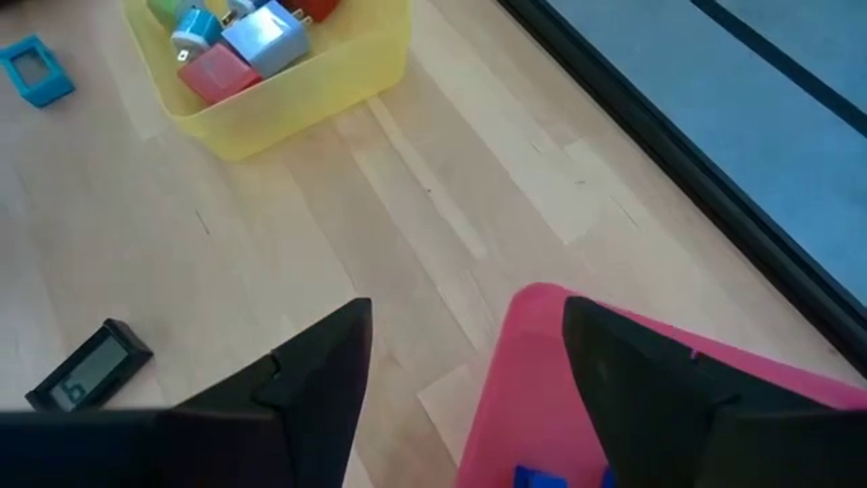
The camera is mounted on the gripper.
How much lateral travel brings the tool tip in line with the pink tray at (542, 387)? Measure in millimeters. Right by 59 mm.
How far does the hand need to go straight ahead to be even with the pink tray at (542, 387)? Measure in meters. Approx. 0.131 m.
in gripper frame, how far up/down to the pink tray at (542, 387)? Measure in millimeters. Down by 127 mm.
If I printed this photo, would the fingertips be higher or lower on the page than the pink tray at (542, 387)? Higher.
